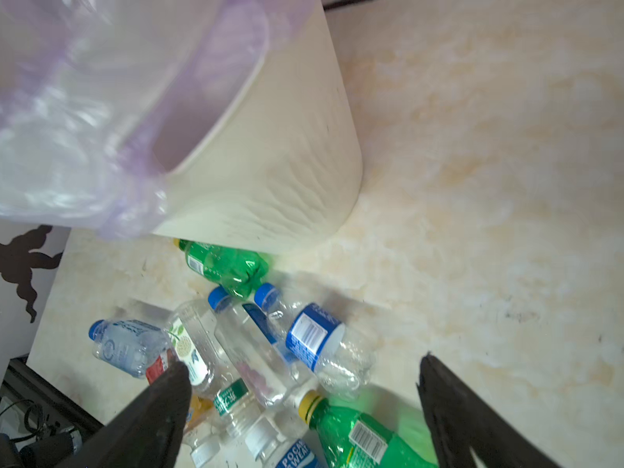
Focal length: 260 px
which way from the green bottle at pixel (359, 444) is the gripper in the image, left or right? left
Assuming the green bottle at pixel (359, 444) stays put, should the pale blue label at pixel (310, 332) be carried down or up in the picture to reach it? down
